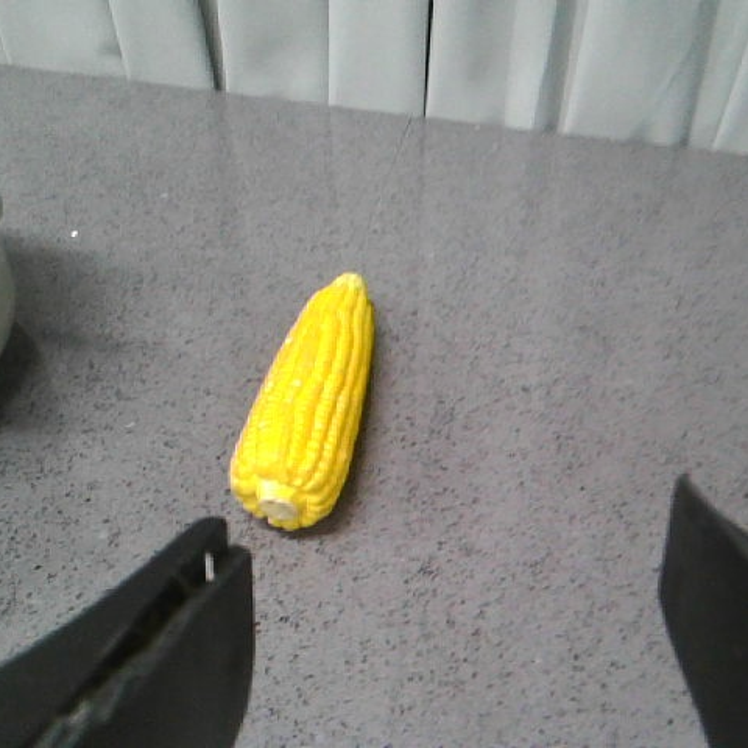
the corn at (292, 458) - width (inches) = 2
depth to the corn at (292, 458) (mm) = 334
